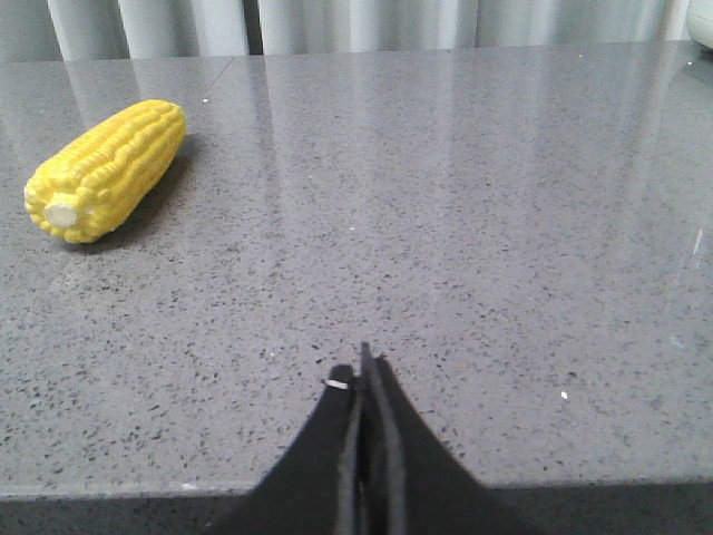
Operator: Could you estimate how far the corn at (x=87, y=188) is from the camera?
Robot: It's roughly 27.5 cm from the lens.
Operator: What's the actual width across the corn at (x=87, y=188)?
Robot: Somewhere near 5.0 cm.
